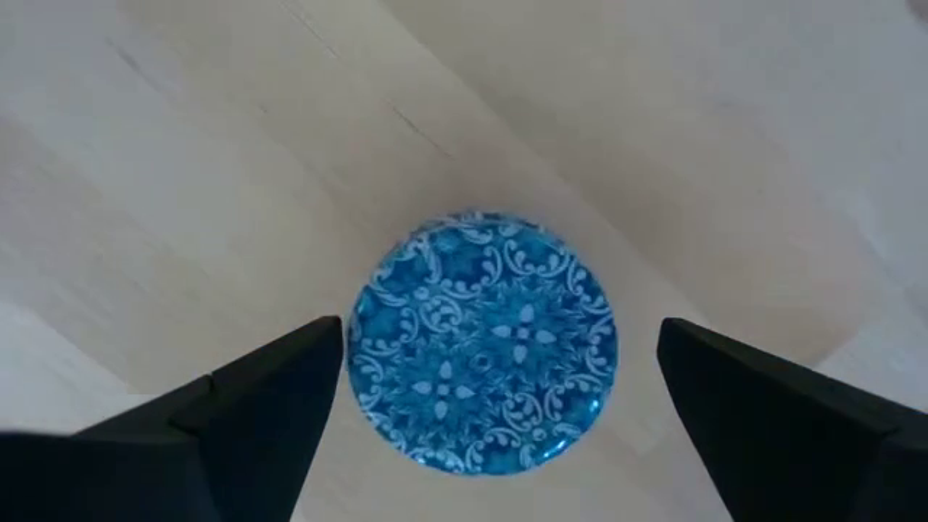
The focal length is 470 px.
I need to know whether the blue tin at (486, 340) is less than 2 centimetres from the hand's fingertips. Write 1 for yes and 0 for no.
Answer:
1
